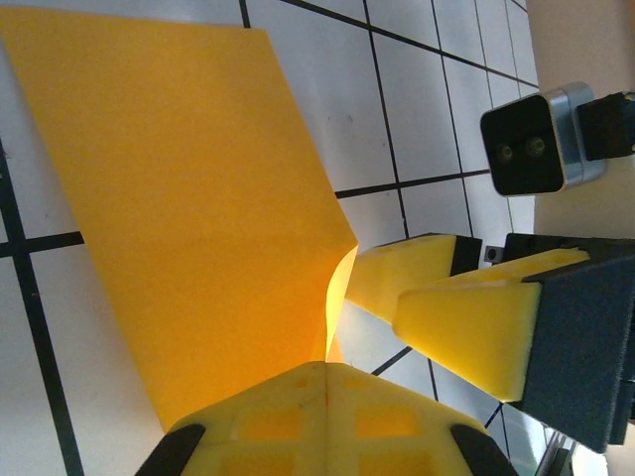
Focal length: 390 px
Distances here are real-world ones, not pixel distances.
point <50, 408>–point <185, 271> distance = 5.6 cm.
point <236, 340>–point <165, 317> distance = 3.1 cm.
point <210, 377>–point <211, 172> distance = 7.8 cm.
